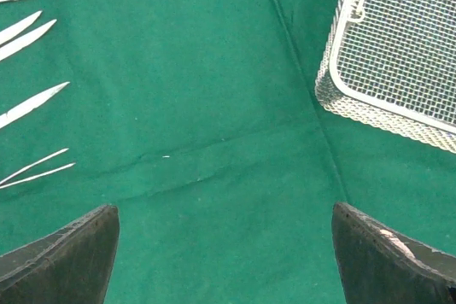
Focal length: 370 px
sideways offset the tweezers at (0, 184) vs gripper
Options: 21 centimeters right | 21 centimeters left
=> 21 centimeters left
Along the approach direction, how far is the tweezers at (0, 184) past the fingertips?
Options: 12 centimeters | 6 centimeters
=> 12 centimeters
